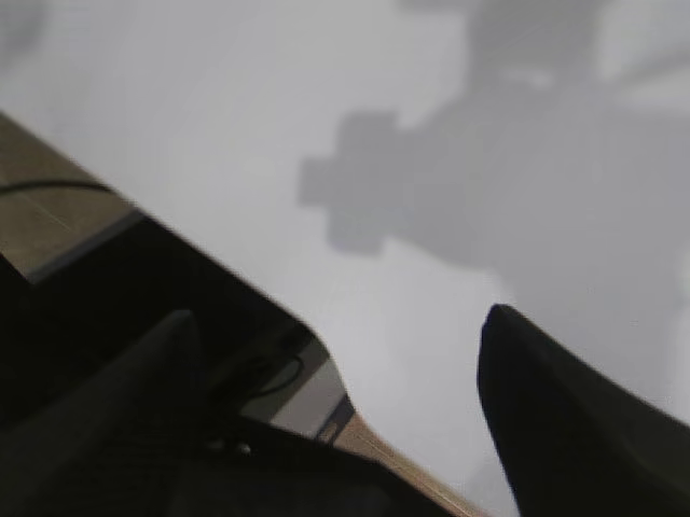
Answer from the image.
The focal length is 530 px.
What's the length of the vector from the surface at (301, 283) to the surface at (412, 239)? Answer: 4.9 cm
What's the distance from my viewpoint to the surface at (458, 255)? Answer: 20.3 cm
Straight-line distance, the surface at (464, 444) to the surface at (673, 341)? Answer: 8.6 cm
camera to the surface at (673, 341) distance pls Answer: 19.2 cm
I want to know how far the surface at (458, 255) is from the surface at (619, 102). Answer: 7.7 cm
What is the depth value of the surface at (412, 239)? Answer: 20.5 cm
